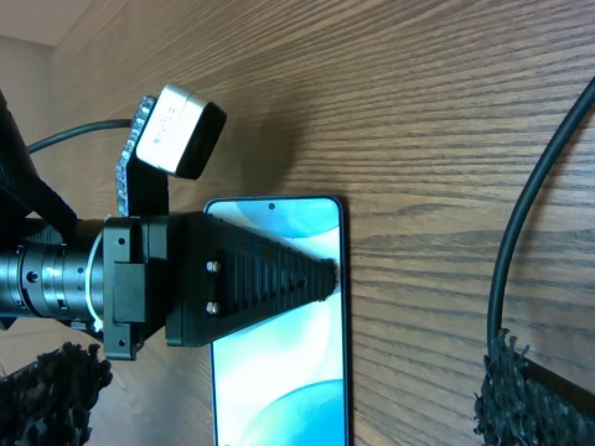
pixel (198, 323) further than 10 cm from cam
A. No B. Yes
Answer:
B
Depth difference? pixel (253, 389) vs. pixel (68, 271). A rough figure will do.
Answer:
3 cm
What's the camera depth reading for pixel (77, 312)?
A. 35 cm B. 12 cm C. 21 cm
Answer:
C
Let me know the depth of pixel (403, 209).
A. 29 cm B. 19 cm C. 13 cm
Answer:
B
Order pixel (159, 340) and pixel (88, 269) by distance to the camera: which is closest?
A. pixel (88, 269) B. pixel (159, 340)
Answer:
A
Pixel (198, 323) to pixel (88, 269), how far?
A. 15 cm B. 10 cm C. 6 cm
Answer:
C
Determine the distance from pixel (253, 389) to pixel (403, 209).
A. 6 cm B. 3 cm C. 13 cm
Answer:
C
